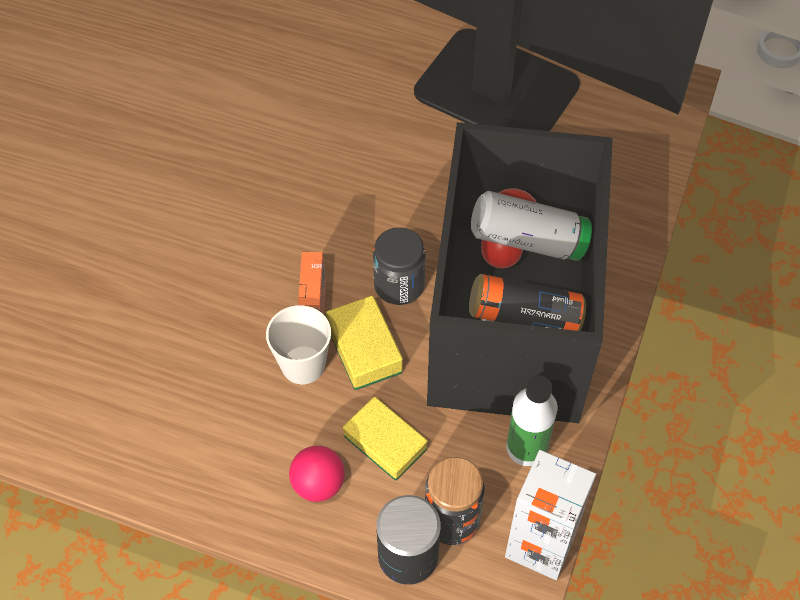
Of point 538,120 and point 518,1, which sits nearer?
point 518,1

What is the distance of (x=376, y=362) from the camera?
1.58m

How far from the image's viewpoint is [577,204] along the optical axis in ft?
5.44

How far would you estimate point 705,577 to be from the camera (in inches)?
83.79

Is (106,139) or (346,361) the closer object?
(346,361)

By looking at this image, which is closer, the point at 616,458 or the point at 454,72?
the point at 454,72

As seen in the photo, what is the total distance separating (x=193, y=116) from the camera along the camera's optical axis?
184.9 cm

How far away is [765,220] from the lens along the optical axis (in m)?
2.53

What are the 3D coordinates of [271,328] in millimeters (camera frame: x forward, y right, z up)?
(1562, -166, -37)

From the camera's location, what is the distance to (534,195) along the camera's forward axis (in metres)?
1.65

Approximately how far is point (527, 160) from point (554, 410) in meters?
0.35

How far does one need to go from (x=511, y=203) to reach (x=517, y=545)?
0.42m

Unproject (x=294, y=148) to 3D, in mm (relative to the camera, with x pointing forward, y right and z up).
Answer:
(1816, -158, 227)

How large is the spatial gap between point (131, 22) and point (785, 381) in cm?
137.5

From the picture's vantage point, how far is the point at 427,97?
1.85 m

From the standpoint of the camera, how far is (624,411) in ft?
7.54

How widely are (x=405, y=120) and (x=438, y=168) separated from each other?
0.341 feet
